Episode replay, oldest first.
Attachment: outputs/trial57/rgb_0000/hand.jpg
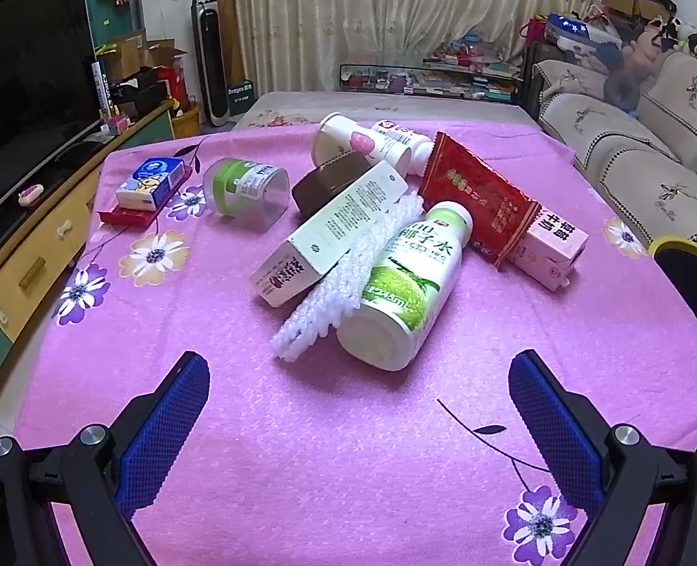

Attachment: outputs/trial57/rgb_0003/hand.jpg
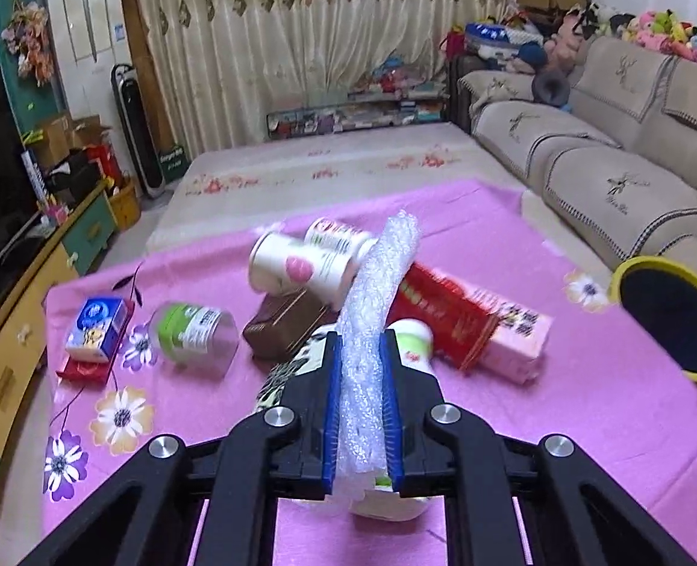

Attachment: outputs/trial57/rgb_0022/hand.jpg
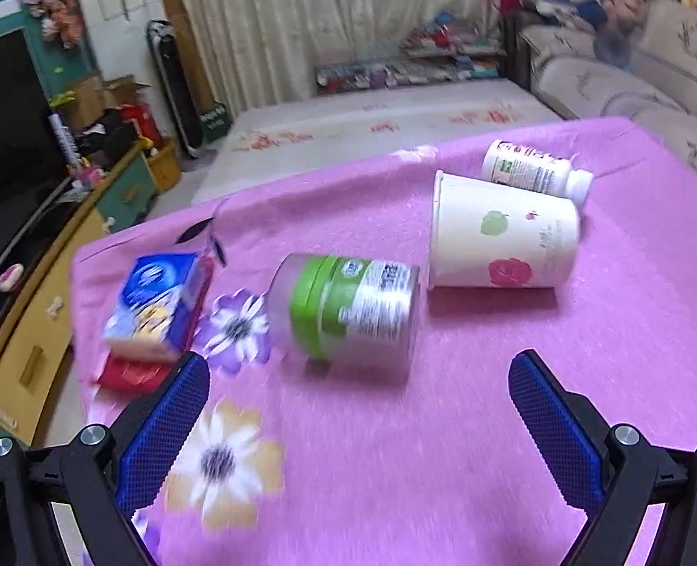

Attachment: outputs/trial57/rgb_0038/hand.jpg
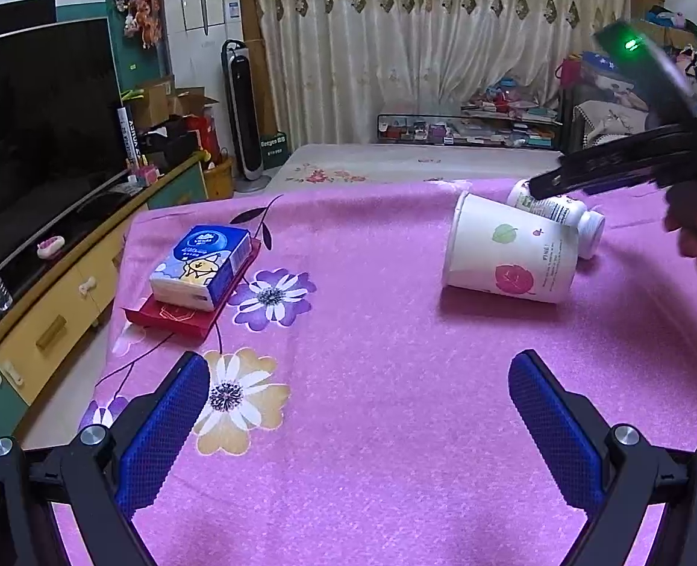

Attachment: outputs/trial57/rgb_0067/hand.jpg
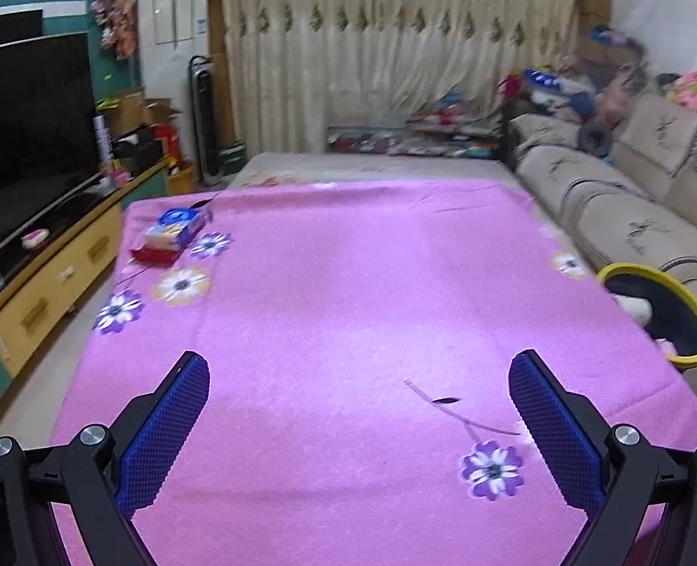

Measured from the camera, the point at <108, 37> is 61.3 in away.
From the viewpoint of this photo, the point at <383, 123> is 108.8 in away.
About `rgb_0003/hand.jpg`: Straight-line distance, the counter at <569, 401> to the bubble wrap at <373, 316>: 9.4 in.
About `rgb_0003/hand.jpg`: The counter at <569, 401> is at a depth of 10.2 in.
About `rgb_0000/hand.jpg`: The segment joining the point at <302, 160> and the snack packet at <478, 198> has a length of 8.7 in.
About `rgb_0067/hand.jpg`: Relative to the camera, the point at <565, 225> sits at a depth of 60.0 in.
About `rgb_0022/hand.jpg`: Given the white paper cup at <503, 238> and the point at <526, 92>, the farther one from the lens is the point at <526, 92>.
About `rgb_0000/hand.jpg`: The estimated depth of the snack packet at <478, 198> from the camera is 11.4 in.
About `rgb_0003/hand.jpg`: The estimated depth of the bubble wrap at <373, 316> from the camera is 5.0 in.
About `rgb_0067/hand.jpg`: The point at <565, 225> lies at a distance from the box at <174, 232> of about 65.8 in.
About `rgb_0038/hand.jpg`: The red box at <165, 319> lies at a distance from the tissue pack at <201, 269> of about 1.7 in.
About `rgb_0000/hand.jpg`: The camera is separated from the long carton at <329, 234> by 8.8 in.
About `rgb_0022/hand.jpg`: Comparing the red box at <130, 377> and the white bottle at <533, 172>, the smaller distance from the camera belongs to the red box.
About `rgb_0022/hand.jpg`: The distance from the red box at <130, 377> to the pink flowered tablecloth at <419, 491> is 6.8 in.
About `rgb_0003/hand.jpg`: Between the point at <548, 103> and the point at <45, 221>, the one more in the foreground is the point at <45, 221>.
